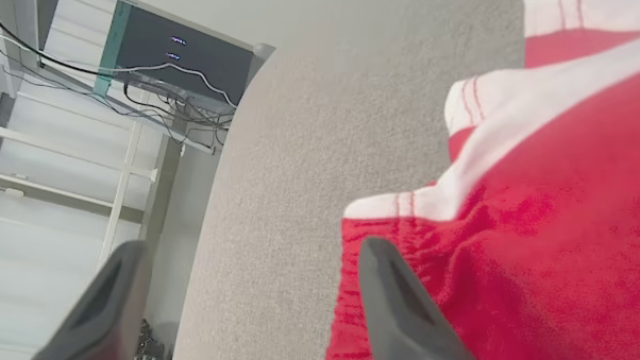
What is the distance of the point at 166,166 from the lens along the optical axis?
2.00 meters

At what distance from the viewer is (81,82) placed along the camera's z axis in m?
1.59

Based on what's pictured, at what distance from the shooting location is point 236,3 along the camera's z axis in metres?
0.91

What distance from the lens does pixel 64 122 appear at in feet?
6.52

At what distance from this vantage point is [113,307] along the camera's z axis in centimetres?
8.6

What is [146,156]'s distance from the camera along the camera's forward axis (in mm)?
2047

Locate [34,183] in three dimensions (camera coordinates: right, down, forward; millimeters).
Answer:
(-1121, 9, 1940)

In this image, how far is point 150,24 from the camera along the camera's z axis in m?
1.65

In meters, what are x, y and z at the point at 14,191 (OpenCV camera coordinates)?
(-1.189, 0.042, 1.909)

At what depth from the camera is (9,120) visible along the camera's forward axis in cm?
188.2

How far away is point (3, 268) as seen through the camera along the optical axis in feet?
6.05

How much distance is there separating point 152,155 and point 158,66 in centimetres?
50.5

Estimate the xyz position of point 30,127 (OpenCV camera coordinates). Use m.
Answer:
(-1.131, -0.208, 1.936)
